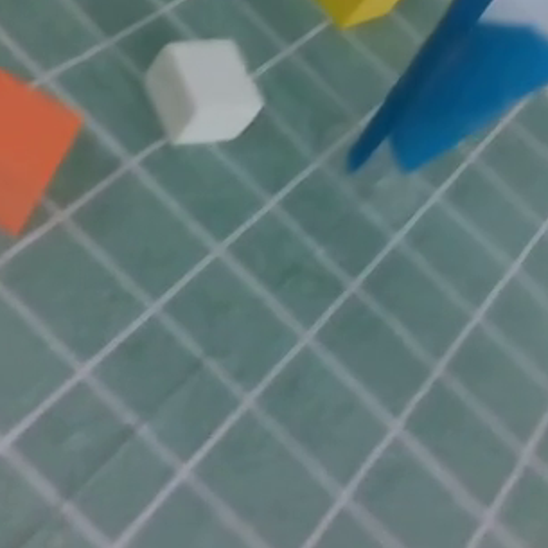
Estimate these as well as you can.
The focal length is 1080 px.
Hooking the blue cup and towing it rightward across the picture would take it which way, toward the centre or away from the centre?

away from the centre

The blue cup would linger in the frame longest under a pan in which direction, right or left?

right

